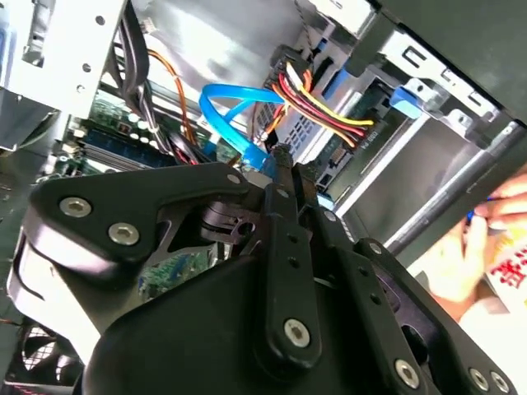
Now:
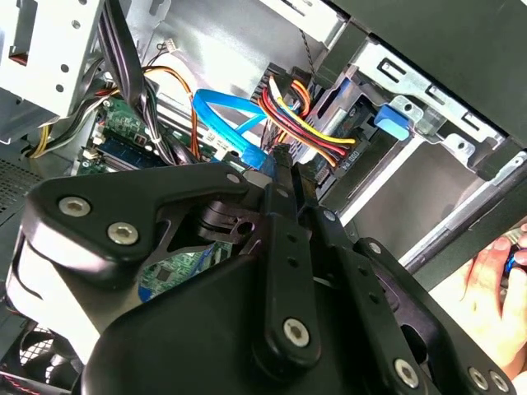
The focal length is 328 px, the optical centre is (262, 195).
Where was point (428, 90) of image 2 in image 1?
[443, 74]
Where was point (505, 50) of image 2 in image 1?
[510, 35]
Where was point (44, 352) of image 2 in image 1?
[48, 356]
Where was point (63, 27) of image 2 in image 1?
[85, 24]
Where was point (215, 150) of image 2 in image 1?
[209, 133]
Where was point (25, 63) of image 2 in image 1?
[40, 65]
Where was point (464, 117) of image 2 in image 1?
[470, 95]
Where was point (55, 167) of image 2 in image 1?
[28, 164]
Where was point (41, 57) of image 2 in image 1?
[59, 57]
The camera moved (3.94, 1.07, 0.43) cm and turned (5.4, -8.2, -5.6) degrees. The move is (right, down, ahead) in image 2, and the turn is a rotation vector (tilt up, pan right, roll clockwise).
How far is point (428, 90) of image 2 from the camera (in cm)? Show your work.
In image 1: (443, 74)
Lens distortion: small
Corrected for the turn = (443, 74) rotated by (-5.4, 8.2, 5.6) degrees = (514, 120)
Parallax in x = 514 - 428 = 86 px
Pixels from centre = 514 - 262 = 252 px
Depth = (focal length · move right - pixels from centre · move ahead) / parallax = (328 · 3.94 - 252 · 0.43) / 86 = (1292.32 - 108.36) / 86 = 1183.96 / 86 = 13.8 cm
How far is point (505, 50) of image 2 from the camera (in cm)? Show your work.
In image 1: (510, 35)
Lens distortion: small
Corrected for the turn = (510, 35) rotated by (-5.4, 8.2, 5.6) degrees = (596, 83)
Parallax in x = 596 - 505 = 91 px
Pixels from centre = 596 - 262 = 334 px
Depth = (focal length · move right - pixels from centre · move ahead) / parallax = (328 · 3.94 - 334 · 0.43) / 91 = (1292.32 - 143.62) / 91 = 1148.7 / 91 = 12.6 cm
